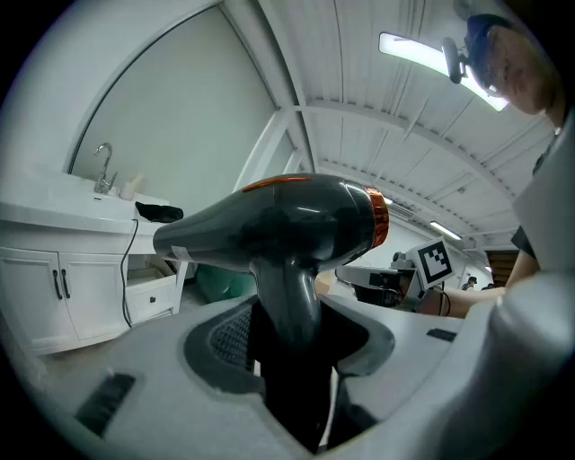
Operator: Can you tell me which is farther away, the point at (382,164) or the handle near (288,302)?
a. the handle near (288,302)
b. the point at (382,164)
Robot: b
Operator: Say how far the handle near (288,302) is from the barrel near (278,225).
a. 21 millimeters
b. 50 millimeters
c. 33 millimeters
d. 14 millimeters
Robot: b
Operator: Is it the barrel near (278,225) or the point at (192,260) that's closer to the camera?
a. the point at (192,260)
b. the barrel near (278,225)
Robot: b
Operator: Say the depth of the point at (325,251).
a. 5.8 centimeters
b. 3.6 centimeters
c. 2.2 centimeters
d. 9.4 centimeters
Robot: d
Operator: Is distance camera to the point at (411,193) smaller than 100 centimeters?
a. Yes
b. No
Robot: b
